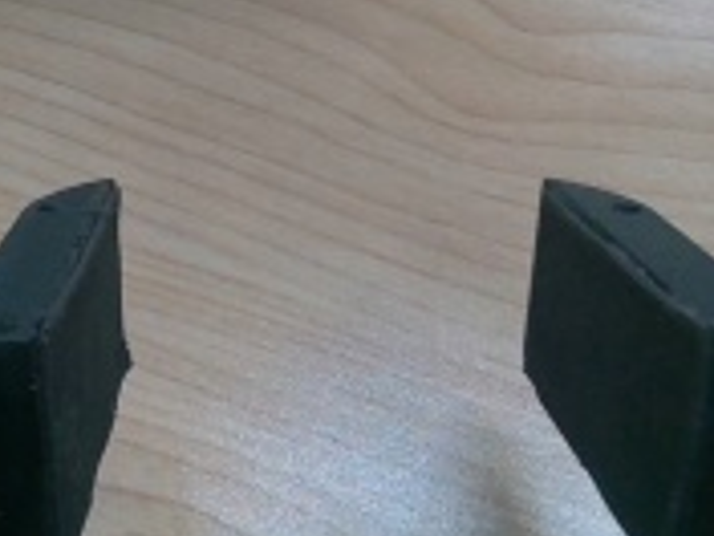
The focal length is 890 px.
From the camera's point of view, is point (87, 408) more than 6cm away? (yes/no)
yes

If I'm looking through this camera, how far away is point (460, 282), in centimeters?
Depth: 14.5cm.

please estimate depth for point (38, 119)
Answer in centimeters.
Around 16.2cm.

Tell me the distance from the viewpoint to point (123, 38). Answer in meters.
0.173m from the camera.

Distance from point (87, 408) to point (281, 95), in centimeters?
Estimated: 9.7cm.

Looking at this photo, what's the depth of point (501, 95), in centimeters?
That's 16.6cm.

